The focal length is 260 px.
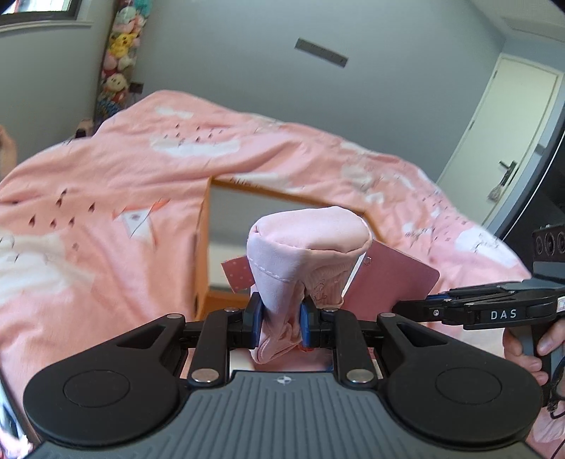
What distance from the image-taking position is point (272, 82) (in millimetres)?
1761

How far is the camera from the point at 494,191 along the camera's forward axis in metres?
1.734

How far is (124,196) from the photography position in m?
0.390

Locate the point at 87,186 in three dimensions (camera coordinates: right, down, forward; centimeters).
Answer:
(-33.7, -8.5, 35.7)

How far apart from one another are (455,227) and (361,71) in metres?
1.732

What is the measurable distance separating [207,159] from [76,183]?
277 millimetres

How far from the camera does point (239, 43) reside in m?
1.538

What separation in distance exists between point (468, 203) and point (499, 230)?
434 mm

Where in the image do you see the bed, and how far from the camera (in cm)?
(106,169), 39.9 cm

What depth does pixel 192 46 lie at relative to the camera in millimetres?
1492

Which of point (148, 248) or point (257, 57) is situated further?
point (257, 57)

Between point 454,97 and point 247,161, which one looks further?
point 454,97

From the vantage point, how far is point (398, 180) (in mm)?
1174

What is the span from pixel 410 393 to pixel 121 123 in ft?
2.670

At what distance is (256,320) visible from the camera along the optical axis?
10.7cm

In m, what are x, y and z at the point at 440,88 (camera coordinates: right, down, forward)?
(1.450, -1.363, 1.824)

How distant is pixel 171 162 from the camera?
478mm

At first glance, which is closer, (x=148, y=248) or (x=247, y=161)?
(x=148, y=248)
